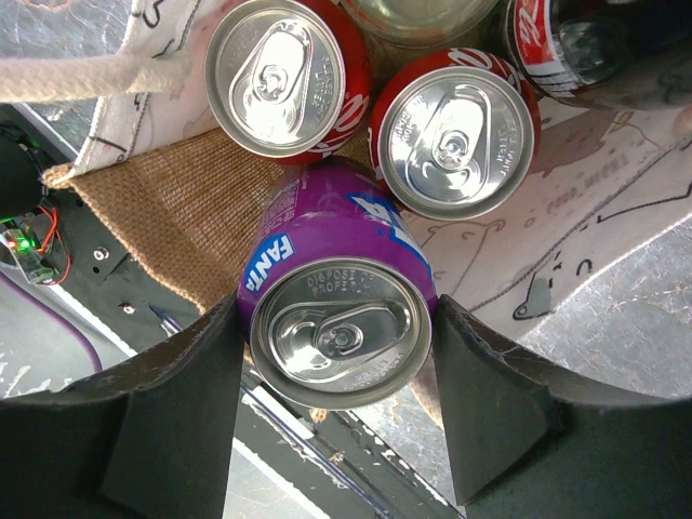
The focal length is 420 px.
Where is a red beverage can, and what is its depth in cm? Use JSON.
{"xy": [287, 70], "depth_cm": 15.0}
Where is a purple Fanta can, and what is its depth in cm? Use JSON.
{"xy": [337, 297], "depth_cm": 11.8}
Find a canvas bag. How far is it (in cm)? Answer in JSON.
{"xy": [178, 194], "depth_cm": 17.3}
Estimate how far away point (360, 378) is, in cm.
13.0
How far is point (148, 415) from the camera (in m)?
0.07
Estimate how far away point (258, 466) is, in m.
0.41
